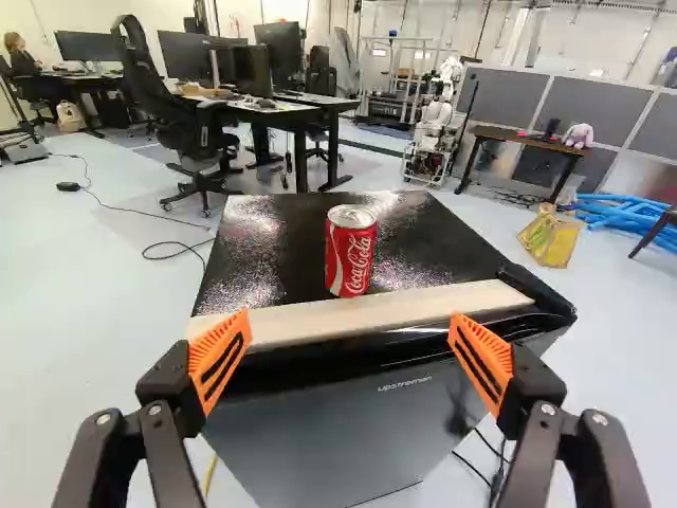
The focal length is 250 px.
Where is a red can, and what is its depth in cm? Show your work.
Pixel: (350, 253)
Edges: (351, 205), (351, 296)
Span in the image = 296 - 205 = 91 px
Real span ~ 11.2 cm
Distance = focal length * real span / span in the image = 250 * 11.2 / 91 = 30.8 cm
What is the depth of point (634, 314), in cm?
152.9
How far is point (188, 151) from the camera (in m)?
1.770
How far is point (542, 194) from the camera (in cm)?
291.6
